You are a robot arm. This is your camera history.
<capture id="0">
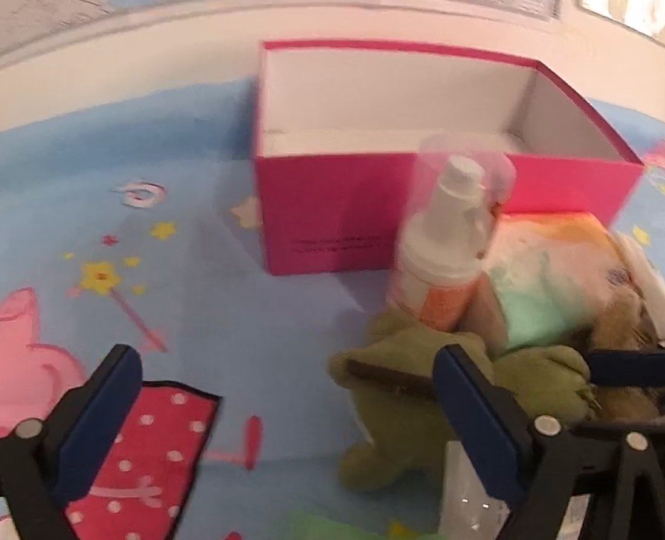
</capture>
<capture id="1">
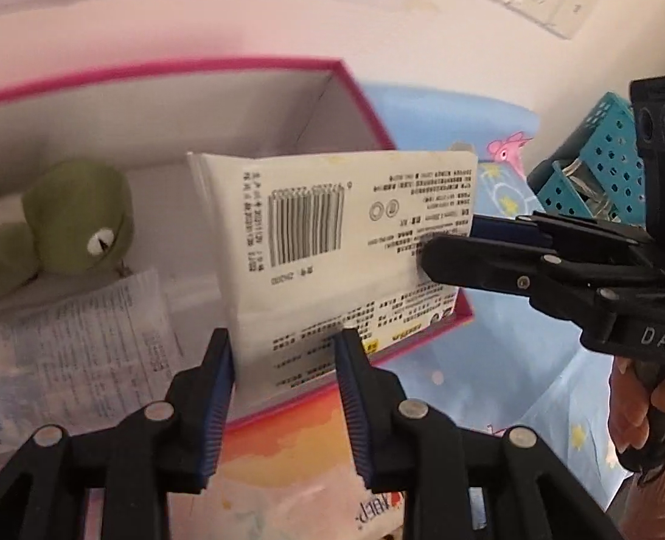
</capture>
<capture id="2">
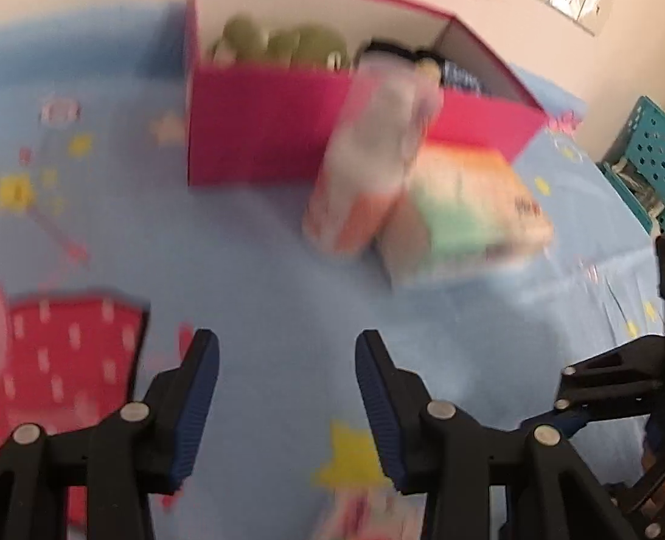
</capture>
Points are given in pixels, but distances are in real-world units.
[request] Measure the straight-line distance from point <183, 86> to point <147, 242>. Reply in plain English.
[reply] Straight line: 17.8 cm.
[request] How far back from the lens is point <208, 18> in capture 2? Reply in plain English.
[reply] Around 26.5 cm.
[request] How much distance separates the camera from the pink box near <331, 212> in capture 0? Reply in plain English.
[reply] Looks like 21.0 cm.
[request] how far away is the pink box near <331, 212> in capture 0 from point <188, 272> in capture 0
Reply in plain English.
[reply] My estimate is 11.4 cm.
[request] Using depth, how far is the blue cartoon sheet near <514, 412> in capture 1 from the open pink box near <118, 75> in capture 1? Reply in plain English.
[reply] 36.9 cm
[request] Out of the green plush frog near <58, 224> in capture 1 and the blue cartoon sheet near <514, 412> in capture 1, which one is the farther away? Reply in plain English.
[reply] That's the blue cartoon sheet.
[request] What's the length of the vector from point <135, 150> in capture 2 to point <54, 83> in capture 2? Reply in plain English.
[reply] My estimate is 15.1 cm.
